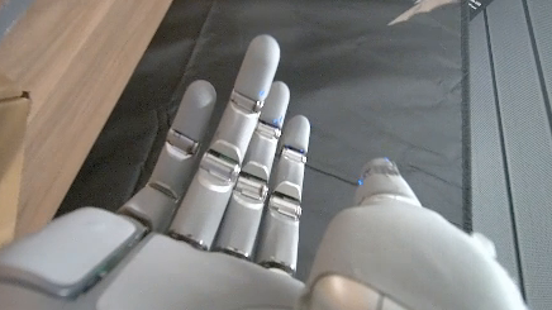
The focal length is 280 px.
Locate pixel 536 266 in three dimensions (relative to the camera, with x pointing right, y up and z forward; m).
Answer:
(0.993, -0.402, 1.129)

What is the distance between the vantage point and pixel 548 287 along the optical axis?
1.066 m

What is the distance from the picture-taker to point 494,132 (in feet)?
5.312

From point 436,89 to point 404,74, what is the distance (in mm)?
105

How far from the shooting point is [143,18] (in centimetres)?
48.1

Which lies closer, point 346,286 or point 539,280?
point 346,286

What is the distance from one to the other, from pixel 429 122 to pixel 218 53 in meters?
0.582

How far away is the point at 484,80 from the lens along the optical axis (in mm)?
1889

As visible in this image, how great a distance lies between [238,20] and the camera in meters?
0.739

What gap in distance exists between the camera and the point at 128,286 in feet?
0.188

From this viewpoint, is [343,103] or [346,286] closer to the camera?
[346,286]

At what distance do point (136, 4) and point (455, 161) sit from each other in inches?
31.49

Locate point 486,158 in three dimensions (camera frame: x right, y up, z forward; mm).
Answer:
(1076, -28, 1548)

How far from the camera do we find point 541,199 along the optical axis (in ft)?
4.131

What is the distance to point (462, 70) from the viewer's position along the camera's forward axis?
3.127ft

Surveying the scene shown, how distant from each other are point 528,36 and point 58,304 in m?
2.429

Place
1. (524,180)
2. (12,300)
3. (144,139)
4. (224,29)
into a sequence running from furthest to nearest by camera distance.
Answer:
(524,180)
(224,29)
(144,139)
(12,300)

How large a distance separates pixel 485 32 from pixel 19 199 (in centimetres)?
264.9

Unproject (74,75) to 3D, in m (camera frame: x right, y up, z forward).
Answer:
(-0.233, 0.084, 0.316)

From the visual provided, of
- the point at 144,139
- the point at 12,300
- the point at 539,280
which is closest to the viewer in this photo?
the point at 12,300

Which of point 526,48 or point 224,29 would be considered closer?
point 224,29

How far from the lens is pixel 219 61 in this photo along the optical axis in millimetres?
668

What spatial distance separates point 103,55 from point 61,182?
0.167 meters
